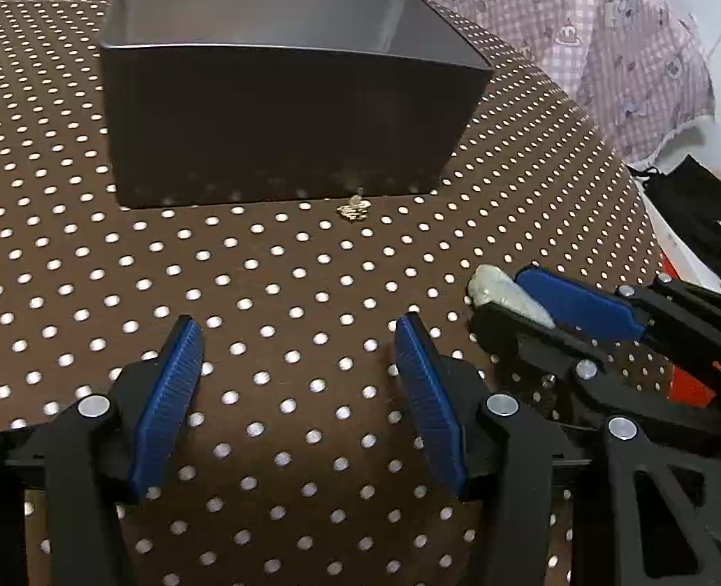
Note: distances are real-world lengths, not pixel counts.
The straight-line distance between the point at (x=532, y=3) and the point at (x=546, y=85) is 57 centimeters.
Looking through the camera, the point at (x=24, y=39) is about 17 centimeters away.
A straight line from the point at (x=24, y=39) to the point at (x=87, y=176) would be 15 centimeters long.
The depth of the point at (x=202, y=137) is 13 centimeters.
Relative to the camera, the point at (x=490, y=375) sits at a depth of 15 centimeters.
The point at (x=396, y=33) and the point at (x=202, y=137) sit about 14 centimeters from each other.
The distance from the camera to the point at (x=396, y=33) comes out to 20 centimeters.
